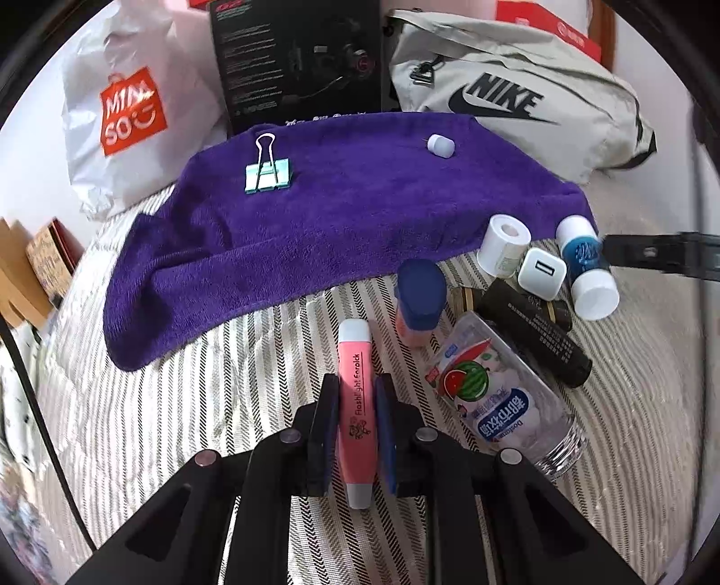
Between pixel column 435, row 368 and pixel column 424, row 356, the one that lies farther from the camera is pixel column 424, row 356.
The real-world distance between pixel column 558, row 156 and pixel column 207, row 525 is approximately 42.7 centimetres.
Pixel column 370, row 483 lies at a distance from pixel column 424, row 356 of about 6.7 centimetres.
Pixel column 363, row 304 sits 15.5 centimetres from the camera.
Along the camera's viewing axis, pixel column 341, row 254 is 14.4 centimetres out.
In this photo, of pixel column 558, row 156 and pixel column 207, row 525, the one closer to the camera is pixel column 207, row 525.
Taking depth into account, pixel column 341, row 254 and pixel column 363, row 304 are 3.1 centimetres apart.
